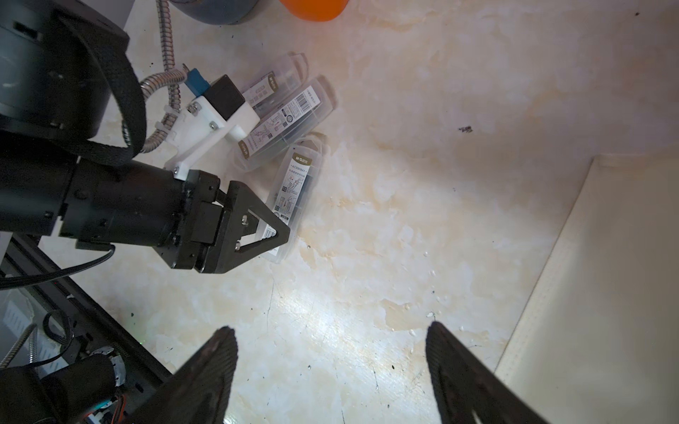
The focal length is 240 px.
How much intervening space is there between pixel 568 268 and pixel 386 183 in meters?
0.177

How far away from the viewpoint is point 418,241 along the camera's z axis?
0.820 ft

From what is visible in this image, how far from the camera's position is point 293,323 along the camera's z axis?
0.276 meters

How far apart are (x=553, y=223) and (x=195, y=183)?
311mm

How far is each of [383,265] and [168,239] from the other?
0.198m

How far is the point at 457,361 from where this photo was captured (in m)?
0.078

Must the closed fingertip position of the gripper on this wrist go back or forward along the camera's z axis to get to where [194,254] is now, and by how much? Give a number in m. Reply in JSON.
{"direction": "forward", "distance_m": 0.077}

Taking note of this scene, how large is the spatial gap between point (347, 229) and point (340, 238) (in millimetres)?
13

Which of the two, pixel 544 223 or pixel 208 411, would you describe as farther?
pixel 544 223

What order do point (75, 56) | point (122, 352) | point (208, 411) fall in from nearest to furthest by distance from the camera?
1. point (208, 411)
2. point (75, 56)
3. point (122, 352)

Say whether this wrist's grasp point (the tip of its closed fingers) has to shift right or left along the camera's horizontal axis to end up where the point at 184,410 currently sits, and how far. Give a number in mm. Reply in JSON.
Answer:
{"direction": "left", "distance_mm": 41}

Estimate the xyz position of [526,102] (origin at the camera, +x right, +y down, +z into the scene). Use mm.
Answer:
(195, -95, 237)

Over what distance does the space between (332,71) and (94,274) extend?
0.451 m

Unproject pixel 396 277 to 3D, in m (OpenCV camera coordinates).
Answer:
(0.069, 0.072, 0.252)

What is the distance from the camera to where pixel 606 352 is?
197 millimetres

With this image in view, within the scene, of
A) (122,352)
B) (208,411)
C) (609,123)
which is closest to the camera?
(208,411)

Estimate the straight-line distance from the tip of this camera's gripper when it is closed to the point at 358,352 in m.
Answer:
0.189

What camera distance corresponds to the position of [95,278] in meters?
0.363

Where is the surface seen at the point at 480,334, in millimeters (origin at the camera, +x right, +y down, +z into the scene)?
(143, 116, 228)

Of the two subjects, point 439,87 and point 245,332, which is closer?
point 439,87

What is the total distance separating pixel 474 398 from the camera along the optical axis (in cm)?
6.9

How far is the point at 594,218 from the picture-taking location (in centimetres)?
21.1

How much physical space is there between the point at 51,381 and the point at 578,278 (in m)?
0.550

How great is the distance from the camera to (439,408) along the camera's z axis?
0.294 feet

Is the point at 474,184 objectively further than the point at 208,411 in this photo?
Yes

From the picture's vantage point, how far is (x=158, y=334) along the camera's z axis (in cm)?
32.4

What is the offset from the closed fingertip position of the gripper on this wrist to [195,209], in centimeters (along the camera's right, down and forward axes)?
(-9.8, -4.7, 7.5)
